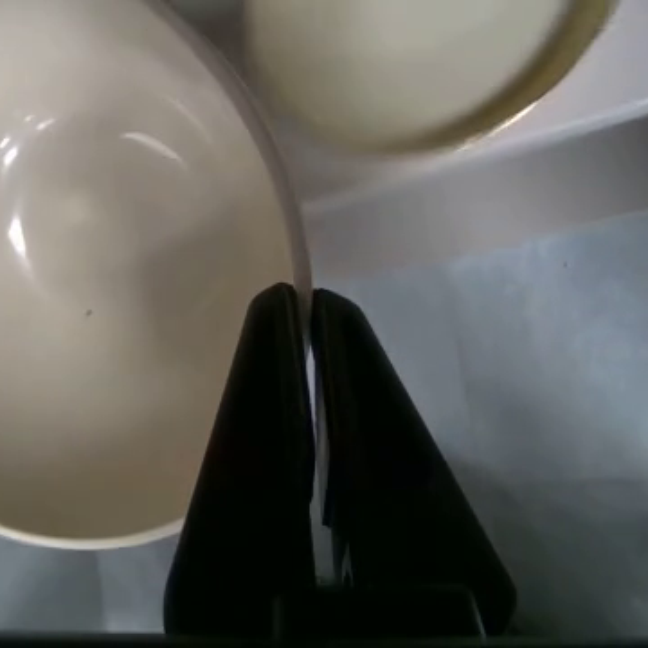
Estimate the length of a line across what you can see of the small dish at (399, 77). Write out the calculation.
Real size ≈ 14.4 cm
Opposite edges: (258, 77), (564, 77)
Size in pixels = 564 - 258 = 306 px
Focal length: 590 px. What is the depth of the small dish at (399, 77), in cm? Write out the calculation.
Distance = focal length · real size / size in pixels = 590 · 14.4 / 306 = 27.8 cm
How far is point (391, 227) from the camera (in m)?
0.552
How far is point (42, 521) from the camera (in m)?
0.167
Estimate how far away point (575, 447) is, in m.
0.607
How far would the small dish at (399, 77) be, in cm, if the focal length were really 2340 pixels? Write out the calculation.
Distance = focal length · real size / size in pixels = 2340 · 14.4 / 306 = 110.1 cm
